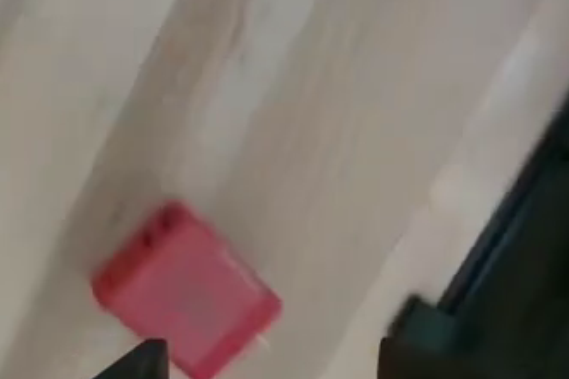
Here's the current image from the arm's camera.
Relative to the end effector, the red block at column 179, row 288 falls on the left.
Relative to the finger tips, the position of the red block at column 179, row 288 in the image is higher.
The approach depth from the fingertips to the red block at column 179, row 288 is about 84 millimetres.
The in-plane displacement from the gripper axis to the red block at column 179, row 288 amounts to 25 millimetres left and 21 millimetres down.
